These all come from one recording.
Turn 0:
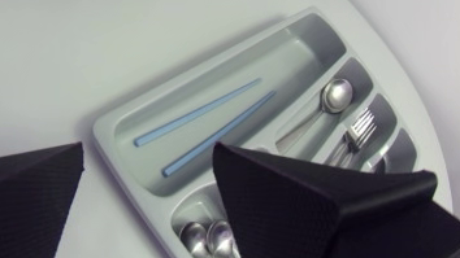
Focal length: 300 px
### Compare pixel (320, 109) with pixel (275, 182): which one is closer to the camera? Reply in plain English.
Between pixel (320, 109) and pixel (275, 182), the one more in the foreground is pixel (275, 182).

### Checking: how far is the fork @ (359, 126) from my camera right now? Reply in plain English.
The z-distance from the camera to the fork @ (359, 126) is 40.2 centimetres.

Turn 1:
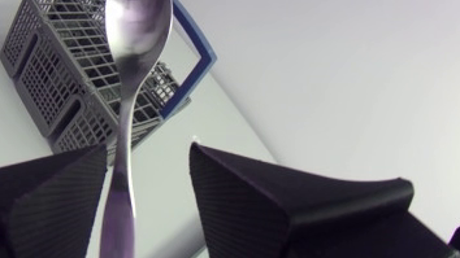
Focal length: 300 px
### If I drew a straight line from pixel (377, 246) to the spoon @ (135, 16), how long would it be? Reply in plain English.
The segment joining pixel (377, 246) and the spoon @ (135, 16) has a length of 15.9 centimetres.

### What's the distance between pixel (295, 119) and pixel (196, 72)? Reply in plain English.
As the crow flies, pixel (295, 119) to pixel (196, 72) is 53.6 centimetres.

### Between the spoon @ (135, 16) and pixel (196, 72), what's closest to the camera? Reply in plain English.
Between the spoon @ (135, 16) and pixel (196, 72), the one more in the foreground is the spoon @ (135, 16).

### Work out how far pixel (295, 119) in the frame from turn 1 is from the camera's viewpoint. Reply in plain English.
The depth of pixel (295, 119) in the frame from turn 1 is 78.3 centimetres.

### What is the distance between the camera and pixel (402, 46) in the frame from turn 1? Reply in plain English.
Measured from the camera, pixel (402, 46) in the frame from turn 1 is 63.0 centimetres away.

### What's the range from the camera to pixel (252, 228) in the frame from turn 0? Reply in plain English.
The depth of pixel (252, 228) in the frame from turn 0 is 9.0 centimetres.

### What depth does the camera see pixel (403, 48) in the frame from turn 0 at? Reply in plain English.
The distance between the camera and pixel (403, 48) in the frame from turn 0 comes out to 63.1 centimetres.

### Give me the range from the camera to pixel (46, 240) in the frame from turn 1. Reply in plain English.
Pixel (46, 240) in the frame from turn 1 has a depth from the camera of 6.5 centimetres.

